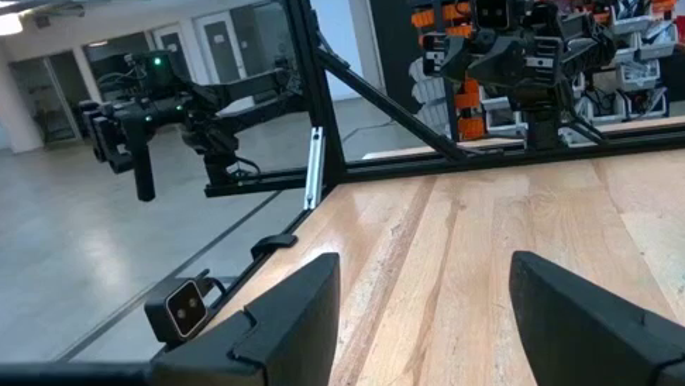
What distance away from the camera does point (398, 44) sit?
14.863 ft

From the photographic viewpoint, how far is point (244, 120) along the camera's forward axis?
34.38 inches

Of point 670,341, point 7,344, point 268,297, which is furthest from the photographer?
point 7,344

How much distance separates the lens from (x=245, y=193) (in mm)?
921

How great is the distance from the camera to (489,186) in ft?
2.166

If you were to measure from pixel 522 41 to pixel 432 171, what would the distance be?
0.957 feet

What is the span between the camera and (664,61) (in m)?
2.005

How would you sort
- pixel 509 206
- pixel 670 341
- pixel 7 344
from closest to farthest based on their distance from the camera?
pixel 670 341 → pixel 509 206 → pixel 7 344

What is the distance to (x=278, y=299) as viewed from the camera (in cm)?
8.1

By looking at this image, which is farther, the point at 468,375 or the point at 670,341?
the point at 468,375

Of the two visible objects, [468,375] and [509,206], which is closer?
[468,375]

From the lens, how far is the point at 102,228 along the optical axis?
11.800ft

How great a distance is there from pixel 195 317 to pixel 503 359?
11.50 inches

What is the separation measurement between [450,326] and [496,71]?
309mm

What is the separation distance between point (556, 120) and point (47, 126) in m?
5.553

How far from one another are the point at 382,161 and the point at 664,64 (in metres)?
1.914

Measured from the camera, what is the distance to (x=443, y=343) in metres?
0.369

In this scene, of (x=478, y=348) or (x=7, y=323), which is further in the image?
(x=7, y=323)

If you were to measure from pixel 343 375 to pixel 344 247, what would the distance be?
23.3 cm

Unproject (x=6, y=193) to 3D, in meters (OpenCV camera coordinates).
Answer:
(-3.532, 0.008, 5.155)

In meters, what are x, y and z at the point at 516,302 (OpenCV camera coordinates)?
(0.039, 0.024, 0.099)

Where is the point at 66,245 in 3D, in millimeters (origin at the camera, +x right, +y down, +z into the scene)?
(-1921, 371, 3386)

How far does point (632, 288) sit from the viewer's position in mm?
374
